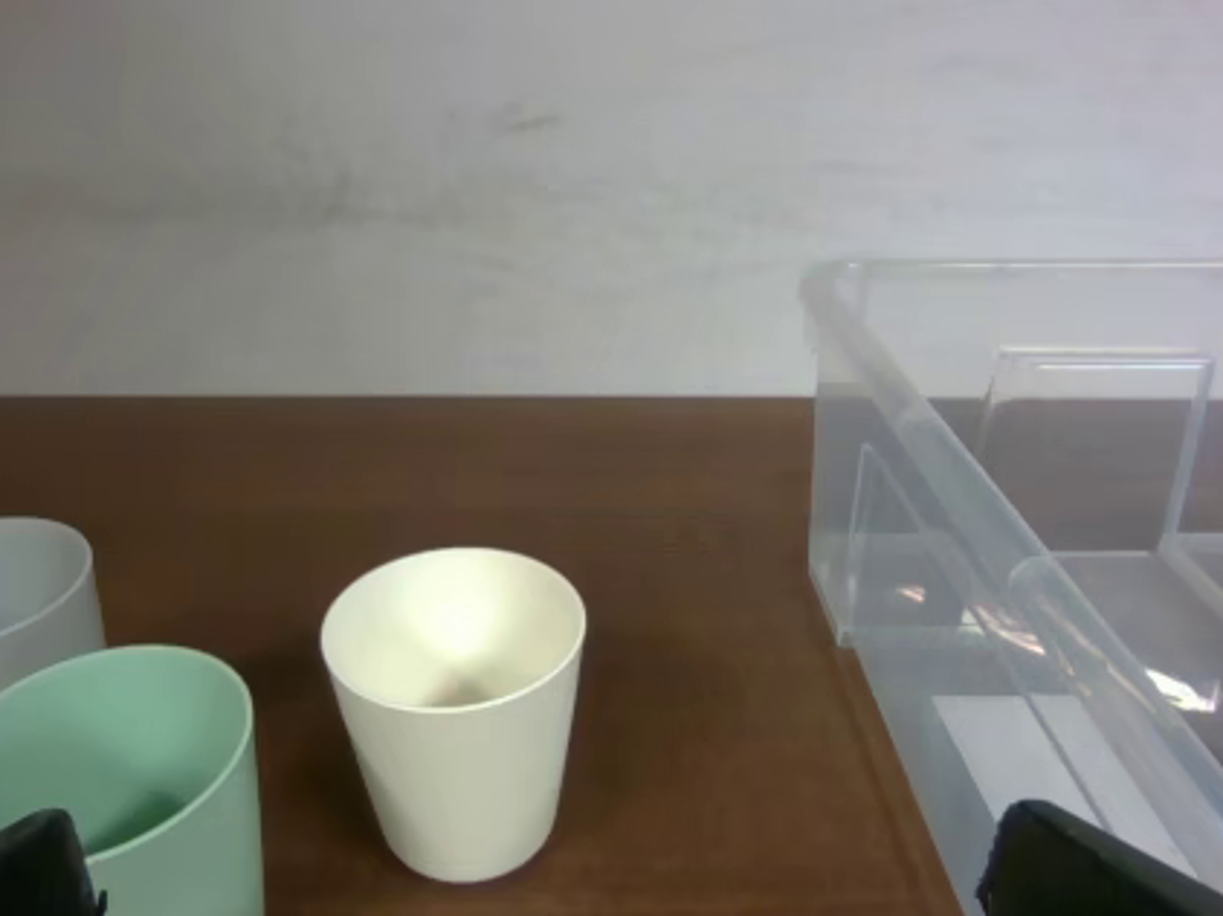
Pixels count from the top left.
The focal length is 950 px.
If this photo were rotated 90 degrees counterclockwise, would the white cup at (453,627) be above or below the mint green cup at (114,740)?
above
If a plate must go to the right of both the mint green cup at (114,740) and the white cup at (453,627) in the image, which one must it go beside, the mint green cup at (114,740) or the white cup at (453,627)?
the white cup
